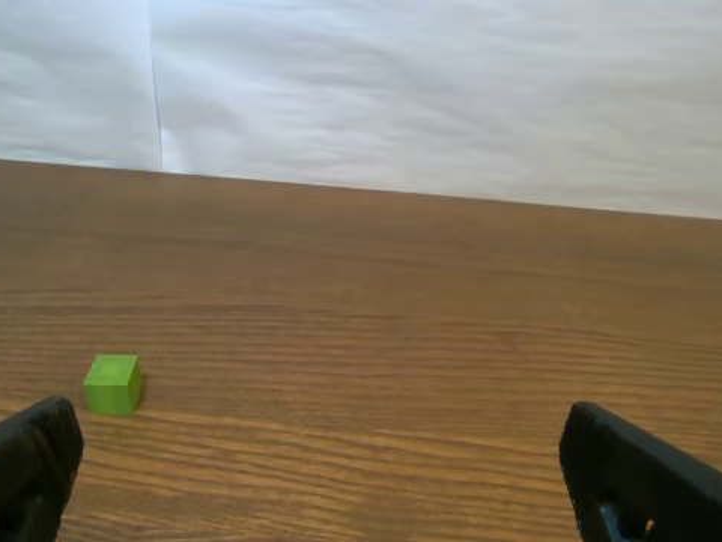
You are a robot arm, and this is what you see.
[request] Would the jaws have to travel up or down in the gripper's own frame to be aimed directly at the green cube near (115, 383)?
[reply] Down
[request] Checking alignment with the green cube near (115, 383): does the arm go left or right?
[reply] Left
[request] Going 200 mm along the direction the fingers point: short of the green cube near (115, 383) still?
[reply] No
